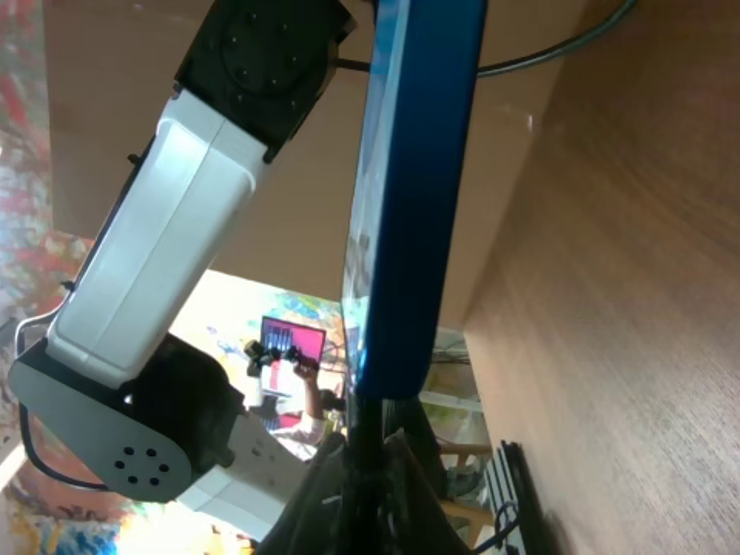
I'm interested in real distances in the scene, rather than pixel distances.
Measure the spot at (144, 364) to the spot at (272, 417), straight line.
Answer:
249 cm.
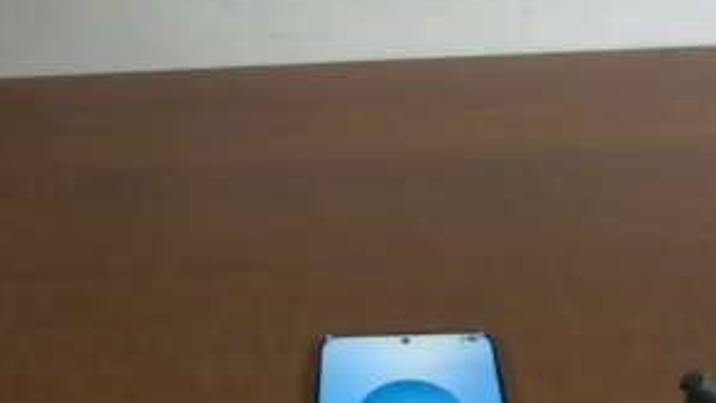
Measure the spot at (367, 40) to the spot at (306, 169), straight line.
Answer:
17 cm.
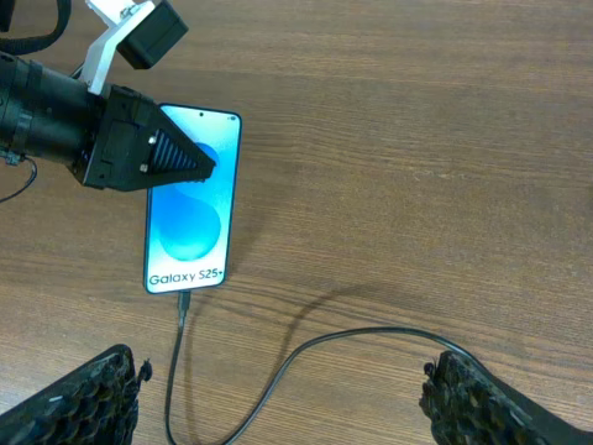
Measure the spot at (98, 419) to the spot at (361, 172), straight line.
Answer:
35 cm.
